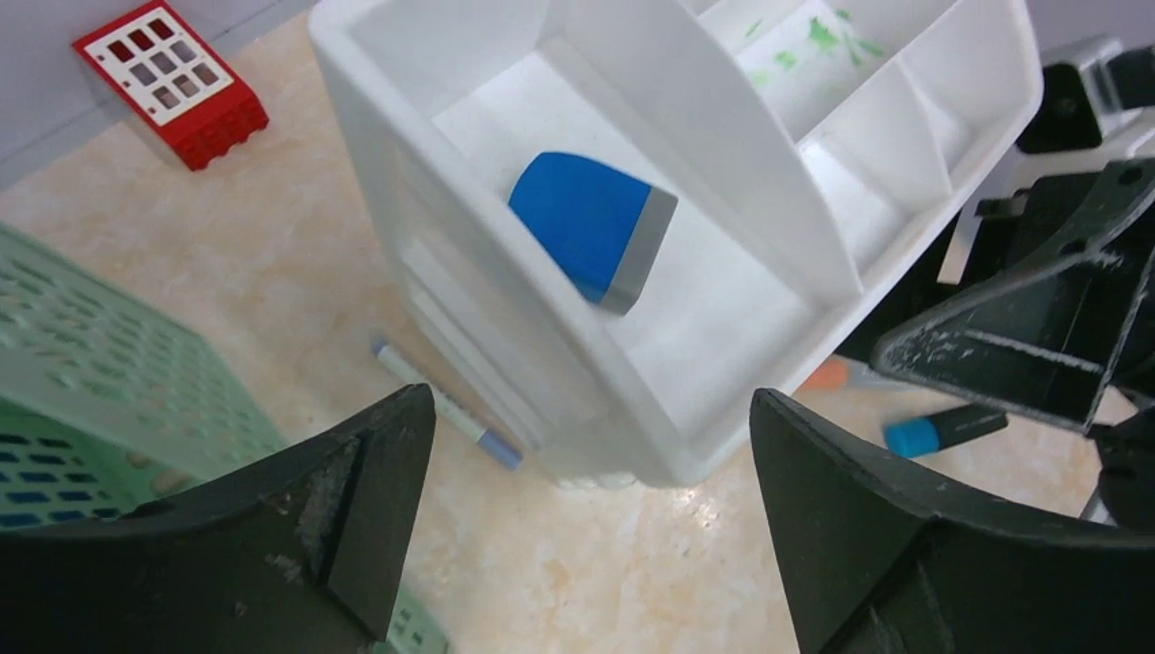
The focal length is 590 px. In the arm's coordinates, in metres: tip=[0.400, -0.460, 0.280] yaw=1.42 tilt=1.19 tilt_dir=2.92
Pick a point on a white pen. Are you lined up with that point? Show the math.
White pen: at (482, 436)
Where the gripper would land, going straight down: (519, 476)
Gap right in the image ≈ -0.026 m
Gap up in the image ≈ 0.024 m
Image right, in the arm's axes = (cos(yaw), sin(yaw)) = (cos(1.42), sin(1.42)) = (0.150, 0.989)
Image up, in the arm's axes = (-sin(yaw), cos(yaw)) = (-0.989, 0.150)
Move = gap right × image right + gap up × image up = -0.026 × (0.150, 0.989) + 0.024 × (-0.989, 0.150) = (-0.028, -0.022) m
Target = tip + move = (0.400, -0.460) + (-0.028, -0.022) = (0.372, -0.482) m
Length of the move = √((-0.028)² + (-0.022)²) = 0.036 m
Lined up (within 0.02 m)? 0.036 ≥ 0.02, so no
